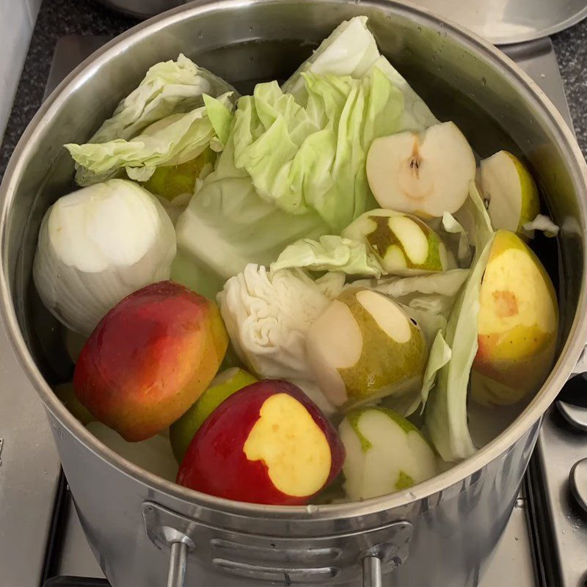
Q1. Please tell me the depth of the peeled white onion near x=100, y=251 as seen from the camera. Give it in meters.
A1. 0.534 meters

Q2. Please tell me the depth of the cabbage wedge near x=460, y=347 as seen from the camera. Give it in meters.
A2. 0.512 meters

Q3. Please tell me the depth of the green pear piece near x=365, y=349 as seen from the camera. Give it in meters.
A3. 0.506 meters

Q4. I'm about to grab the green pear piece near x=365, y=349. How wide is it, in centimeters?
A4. 5.6 centimeters

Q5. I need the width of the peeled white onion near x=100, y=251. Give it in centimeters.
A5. 7.5 centimeters

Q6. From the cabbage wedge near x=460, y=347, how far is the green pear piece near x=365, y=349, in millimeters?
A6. 45 millimeters

